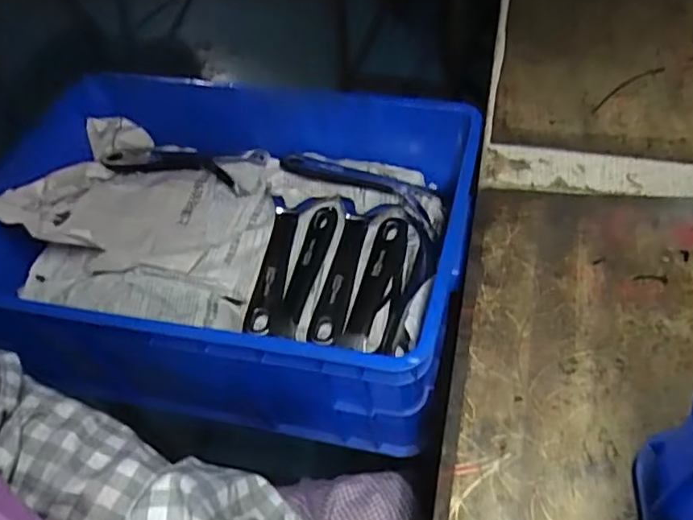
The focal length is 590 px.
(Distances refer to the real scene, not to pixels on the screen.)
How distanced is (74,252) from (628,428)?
0.596 m

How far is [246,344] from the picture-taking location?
0.504m

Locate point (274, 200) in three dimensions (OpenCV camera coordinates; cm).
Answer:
(-8.7, -7.4, 74.2)

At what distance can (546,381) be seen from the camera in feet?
1.400

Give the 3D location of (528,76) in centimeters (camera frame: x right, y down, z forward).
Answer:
(20.3, -20.5, 64.7)

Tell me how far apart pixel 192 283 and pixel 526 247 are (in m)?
0.350

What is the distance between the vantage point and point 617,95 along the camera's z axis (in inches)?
24.04

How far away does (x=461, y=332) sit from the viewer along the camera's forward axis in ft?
1.512

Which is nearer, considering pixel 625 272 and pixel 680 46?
pixel 625 272

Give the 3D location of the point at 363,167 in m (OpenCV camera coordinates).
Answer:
(0.023, -0.117, 0.756)

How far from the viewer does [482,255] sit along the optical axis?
0.505 meters

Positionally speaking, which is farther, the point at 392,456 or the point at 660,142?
the point at 392,456

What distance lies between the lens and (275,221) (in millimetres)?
721

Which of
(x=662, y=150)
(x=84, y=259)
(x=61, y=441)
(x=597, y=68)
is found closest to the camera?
(x=61, y=441)

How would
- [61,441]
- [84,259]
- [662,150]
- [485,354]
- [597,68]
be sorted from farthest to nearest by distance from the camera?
1. [84,259]
2. [597,68]
3. [662,150]
4. [485,354]
5. [61,441]

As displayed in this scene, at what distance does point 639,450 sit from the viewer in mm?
385

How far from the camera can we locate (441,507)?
383 millimetres

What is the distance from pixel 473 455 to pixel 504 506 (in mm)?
38

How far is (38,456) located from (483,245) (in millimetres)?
355

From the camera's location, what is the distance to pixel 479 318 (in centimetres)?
46.6

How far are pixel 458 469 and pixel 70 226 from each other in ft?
1.641

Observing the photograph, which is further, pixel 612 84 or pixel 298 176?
pixel 298 176

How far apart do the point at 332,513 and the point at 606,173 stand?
421mm
